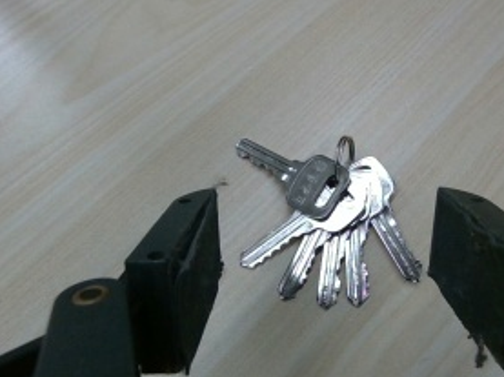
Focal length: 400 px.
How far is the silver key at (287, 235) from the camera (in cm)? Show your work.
Actual size ≈ 5.4 cm
Endpoints: (241, 260), (366, 196)
Size in pixels = √((366 − 241)² + (260 − 196)²) = 140 px
Depth = focal length × actual size / size in pixels = 400 × 5.4 / 140 = 15.4 cm
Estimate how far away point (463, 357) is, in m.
0.136
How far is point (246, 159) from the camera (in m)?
0.167
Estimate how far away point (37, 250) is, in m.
0.153
